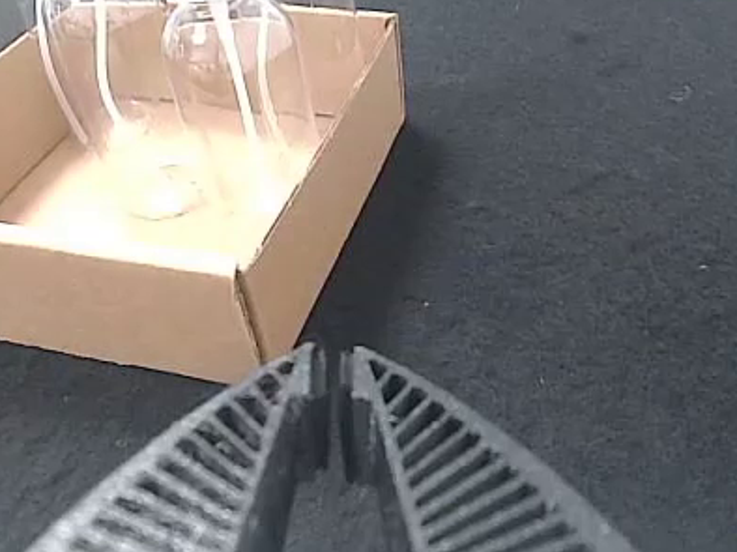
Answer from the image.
**Question:** From the camera's viewpoint, is pixel (x=702, y=420) closer in than pixel (x=332, y=161)?
[A] No [B] Yes
**Answer:** [B] Yes

**Question:** Let me know the depth of the shallow brown cardboard box at pixel (x=45, y=272).
[A] 13.9 centimetres [B] 46.7 centimetres [C] 25.5 centimetres
**Answer:** [C] 25.5 centimetres

**Question:** Camera distance of pixel (x=55, y=509)?
[A] 7.6 centimetres [B] 13.6 centimetres [C] 24.3 centimetres
**Answer:** [C] 24.3 centimetres

**Question:** What distance separates the shallow brown cardboard box at pixel (x=45, y=272) from pixel (x=464, y=53)?
[A] 40.1 centimetres [B] 20.5 centimetres [C] 10.5 centimetres
**Answer:** [B] 20.5 centimetres

**Question:** i need the depth for pixel (x=464, y=53)
[A] 17.7 centimetres [B] 8.5 centimetres [C] 37.1 centimetres
**Answer:** [C] 37.1 centimetres

**Question:** Which is more close to camera, pixel (x=713, y=354) or pixel (x=640, y=210)?
[A] pixel (x=640, y=210) [B] pixel (x=713, y=354)
**Answer:** [B] pixel (x=713, y=354)

**Question:** Depth of pixel (x=502, y=178) from the viewer?
[A] 60.5 centimetres [B] 31.1 centimetres
**Answer:** [B] 31.1 centimetres

